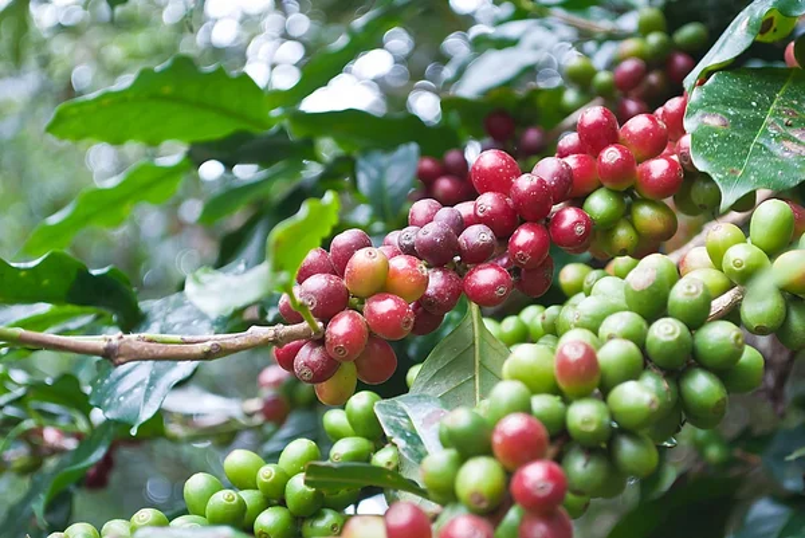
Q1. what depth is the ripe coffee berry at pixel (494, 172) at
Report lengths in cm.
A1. From the lens, the ripe coffee berry at pixel (494, 172) is about 36 centimetres away.

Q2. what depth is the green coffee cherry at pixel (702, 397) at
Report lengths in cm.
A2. From the lens, the green coffee cherry at pixel (702, 397) is about 30 centimetres away.

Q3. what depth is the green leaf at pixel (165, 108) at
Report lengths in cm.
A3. From the lens, the green leaf at pixel (165, 108) is about 50 centimetres away.

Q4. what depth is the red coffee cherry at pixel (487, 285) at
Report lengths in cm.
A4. From the lens, the red coffee cherry at pixel (487, 285) is about 34 centimetres away.

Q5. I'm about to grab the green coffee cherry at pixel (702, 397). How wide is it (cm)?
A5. Measured across, the green coffee cherry at pixel (702, 397) comes to 1 centimetre.

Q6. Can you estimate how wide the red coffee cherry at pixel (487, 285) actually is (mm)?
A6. In reality, the red coffee cherry at pixel (487, 285) is 13 millimetres wide.

